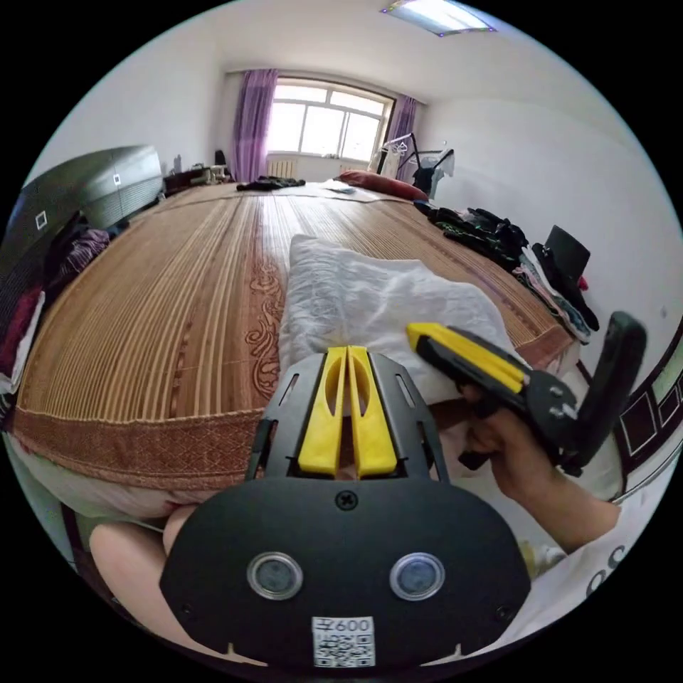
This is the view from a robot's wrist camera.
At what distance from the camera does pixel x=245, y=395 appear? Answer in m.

Roughly 0.231 metres.

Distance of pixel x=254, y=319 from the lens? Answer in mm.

It's about 316 millimetres away.

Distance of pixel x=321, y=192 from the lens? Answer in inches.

It's about 47.2 inches away.

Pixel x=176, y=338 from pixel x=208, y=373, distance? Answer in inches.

Best guess: 4.2 inches.

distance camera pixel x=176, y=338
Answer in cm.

Pixel x=176, y=338 sits about 26.0 centimetres away.

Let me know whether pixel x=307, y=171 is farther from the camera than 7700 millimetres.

nope

